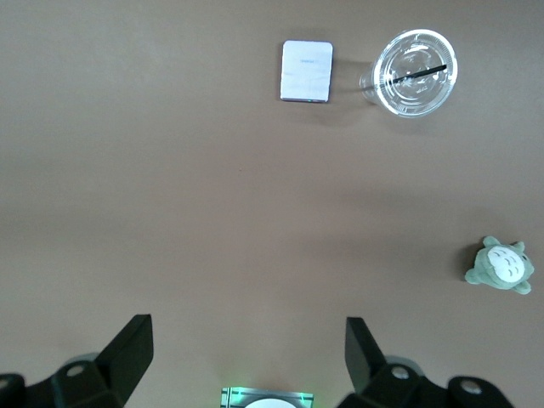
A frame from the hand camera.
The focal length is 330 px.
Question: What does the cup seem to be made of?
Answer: It seems to be made of clear glass or plastic.

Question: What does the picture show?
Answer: A plain greyish-beige surface holds a small white box-like object, a clear cup with a dark stick in it, and a small green and white toy figure, with black gripper parts and part of a green-edged object at the bottom edge.

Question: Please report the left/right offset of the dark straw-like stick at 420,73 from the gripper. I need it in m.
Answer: right: 0.181

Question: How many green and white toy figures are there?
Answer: There is one green and white toy figure.

